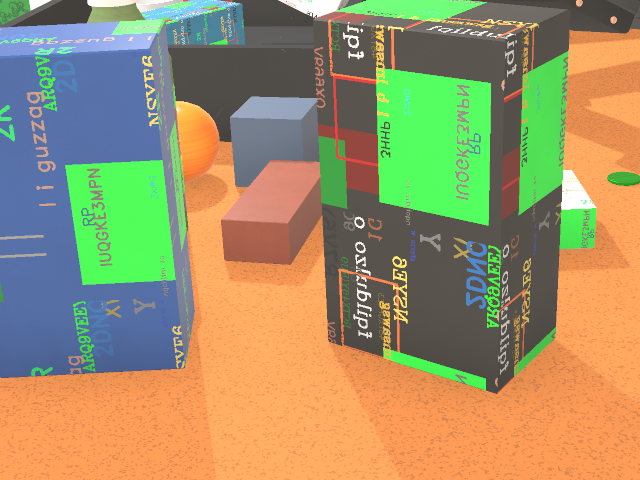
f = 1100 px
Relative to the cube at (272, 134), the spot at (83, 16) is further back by 33.8 centimeters.
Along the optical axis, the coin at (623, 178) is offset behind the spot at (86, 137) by 25.5 centimeters.
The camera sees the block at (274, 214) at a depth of 65.1 centimeters.
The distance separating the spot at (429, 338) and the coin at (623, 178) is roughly 29.0 centimeters.
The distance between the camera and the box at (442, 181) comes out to 48.3 centimeters.
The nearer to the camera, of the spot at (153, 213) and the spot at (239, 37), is the spot at (153, 213).
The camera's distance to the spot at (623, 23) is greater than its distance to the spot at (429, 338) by 27.4 centimeters.
